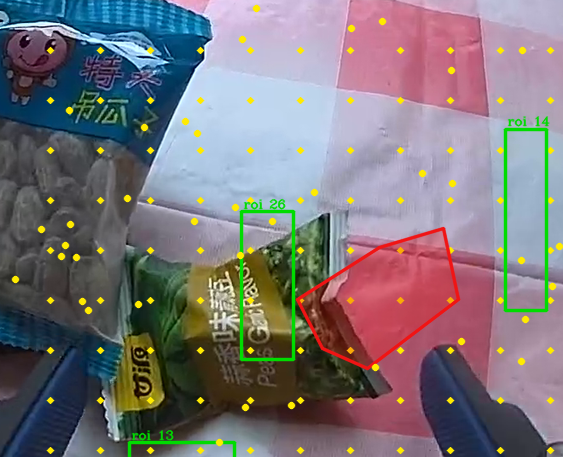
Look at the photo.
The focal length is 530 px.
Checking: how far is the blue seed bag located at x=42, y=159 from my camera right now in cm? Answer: 11.6 centimeters
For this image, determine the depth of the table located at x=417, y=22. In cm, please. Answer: 19.6 centimeters
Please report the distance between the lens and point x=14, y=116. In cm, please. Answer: 11.8 centimeters
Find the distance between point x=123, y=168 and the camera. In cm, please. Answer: 12.0 centimeters
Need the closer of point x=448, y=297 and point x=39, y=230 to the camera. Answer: point x=39, y=230
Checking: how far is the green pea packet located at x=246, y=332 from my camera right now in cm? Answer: 11.6 centimeters
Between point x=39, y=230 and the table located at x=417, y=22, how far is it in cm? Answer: 16.2 centimeters
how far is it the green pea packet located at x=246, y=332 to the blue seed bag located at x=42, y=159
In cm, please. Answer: 6.4 centimeters
